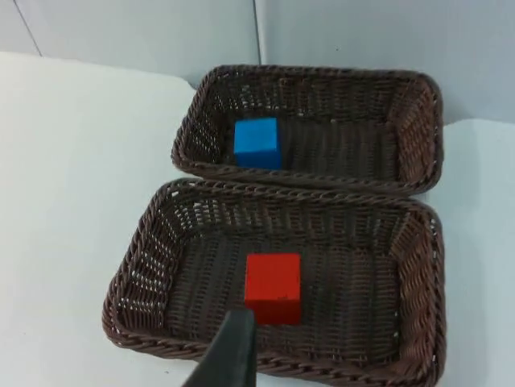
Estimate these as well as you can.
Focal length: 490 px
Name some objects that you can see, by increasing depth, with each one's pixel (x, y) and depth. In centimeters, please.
1. red cube: [273, 289]; 43.7 cm
2. brown wicker basket: [372, 268]; 49.8 cm
3. blue cube: [256, 141]; 55.6 cm
4. brown wicker basket: [360, 130]; 62.5 cm

